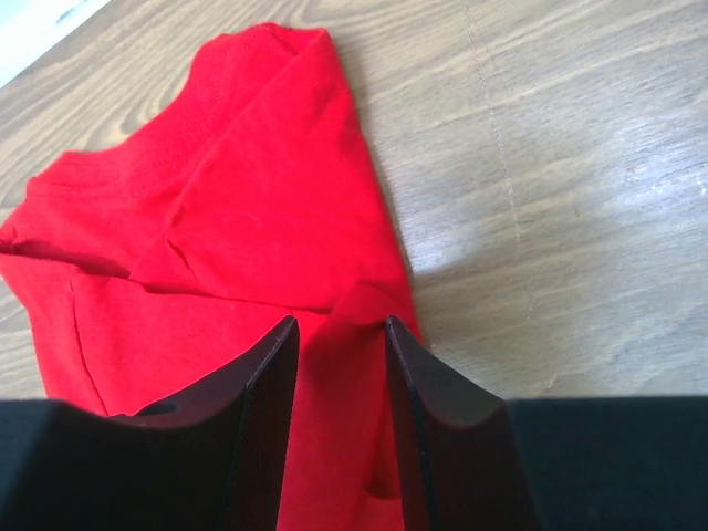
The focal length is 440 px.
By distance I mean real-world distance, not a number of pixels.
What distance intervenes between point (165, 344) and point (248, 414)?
0.16 meters

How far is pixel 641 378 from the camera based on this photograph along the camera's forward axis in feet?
0.47

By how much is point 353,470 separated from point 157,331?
121 mm

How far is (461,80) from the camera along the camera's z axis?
0.16 metres

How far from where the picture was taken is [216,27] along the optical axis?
0.20 m

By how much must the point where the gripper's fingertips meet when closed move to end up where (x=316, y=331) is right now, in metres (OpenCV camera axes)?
(-0.010, 0.006, 0.024)

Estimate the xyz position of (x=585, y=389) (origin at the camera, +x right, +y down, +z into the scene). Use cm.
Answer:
(8.1, 4.3, 15.2)

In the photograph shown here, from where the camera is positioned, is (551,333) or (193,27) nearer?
(551,333)

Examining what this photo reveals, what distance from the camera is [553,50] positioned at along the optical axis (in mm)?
143

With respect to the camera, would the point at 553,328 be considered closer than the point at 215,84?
Yes

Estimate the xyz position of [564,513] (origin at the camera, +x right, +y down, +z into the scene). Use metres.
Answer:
(0.014, 0.017, 0.029)

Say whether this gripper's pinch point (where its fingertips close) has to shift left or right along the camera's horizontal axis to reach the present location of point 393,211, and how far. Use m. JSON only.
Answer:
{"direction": "right", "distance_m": 0.020}

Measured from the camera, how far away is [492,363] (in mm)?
164

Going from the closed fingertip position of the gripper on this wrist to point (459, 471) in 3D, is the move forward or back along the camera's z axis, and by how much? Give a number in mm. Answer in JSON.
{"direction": "back", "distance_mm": 98}

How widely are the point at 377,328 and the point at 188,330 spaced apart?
3.91 inches

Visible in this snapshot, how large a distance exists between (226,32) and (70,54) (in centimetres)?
11.0

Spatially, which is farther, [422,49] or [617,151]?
[422,49]

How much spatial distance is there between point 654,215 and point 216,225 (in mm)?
171

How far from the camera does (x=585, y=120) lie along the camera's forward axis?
0.14 metres

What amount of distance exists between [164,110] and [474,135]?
0.15m

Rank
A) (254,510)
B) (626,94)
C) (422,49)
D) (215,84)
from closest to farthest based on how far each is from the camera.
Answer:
(254,510) → (626,94) → (422,49) → (215,84)

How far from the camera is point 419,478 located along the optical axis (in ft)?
0.22

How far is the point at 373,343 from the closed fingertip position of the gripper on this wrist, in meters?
0.03

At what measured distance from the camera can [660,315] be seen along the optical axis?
0.14m

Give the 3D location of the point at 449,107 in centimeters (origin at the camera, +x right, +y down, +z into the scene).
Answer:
(3.4, -5.9, 15.9)

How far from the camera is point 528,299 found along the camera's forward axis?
0.512 feet

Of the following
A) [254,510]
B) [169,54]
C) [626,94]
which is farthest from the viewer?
[169,54]
